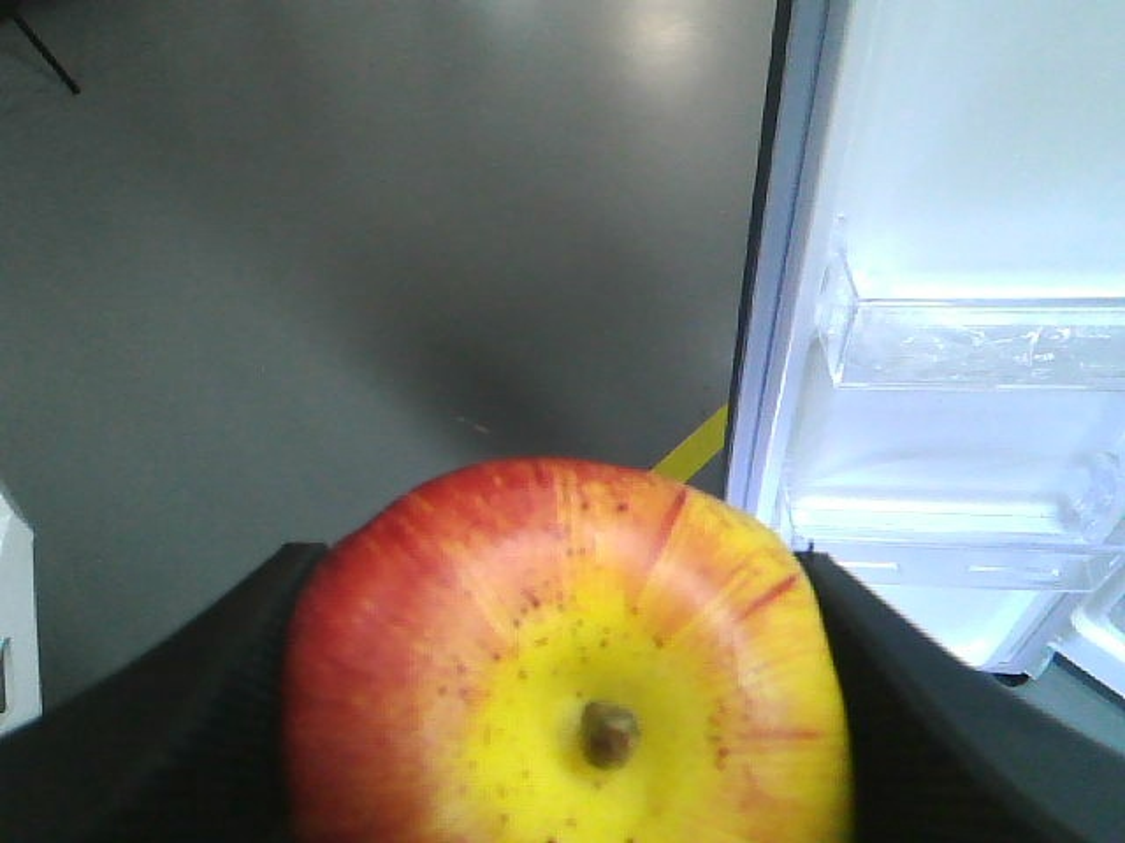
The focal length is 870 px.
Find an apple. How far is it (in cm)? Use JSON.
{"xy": [559, 650], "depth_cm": 9.4}
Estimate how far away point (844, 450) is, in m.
0.74
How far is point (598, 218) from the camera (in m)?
1.78
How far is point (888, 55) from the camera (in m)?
0.46
